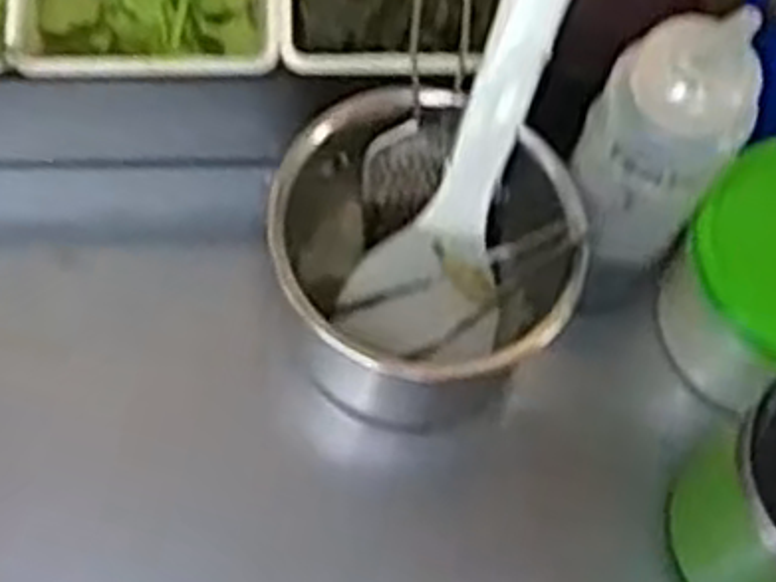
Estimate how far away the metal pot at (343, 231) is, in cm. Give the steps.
Edge pixels: (403, 87), (403, 432)
Physical size: about 13.7 cm
Apparent size = 432 - 87 = 345 px
Focal length: about 1310 px
Depth = focal length * physical size / apparent size = 1310 * 13.7 / 345 = 52.0 cm
